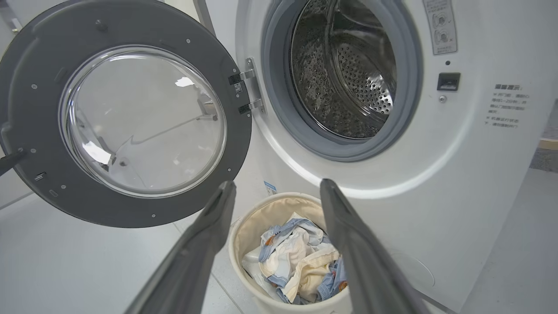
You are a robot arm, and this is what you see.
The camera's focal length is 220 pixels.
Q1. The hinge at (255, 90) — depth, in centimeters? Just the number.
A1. 55.1

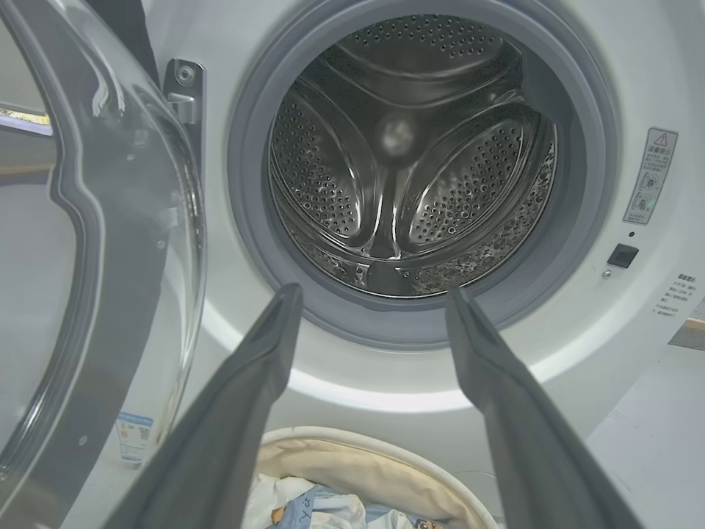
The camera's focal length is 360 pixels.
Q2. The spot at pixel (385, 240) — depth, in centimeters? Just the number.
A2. 73.1

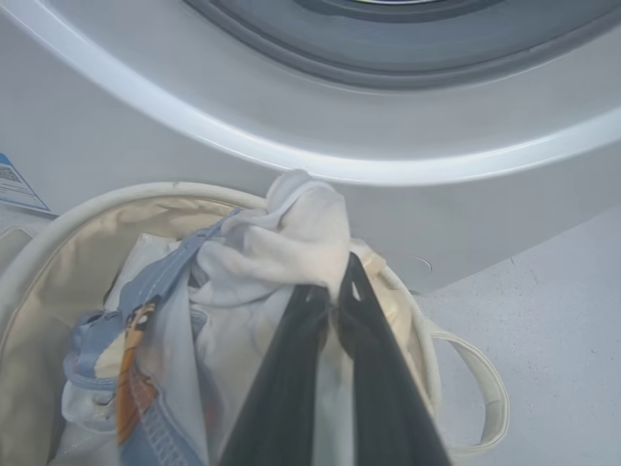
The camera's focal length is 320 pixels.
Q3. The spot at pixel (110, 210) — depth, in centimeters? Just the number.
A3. 26.5

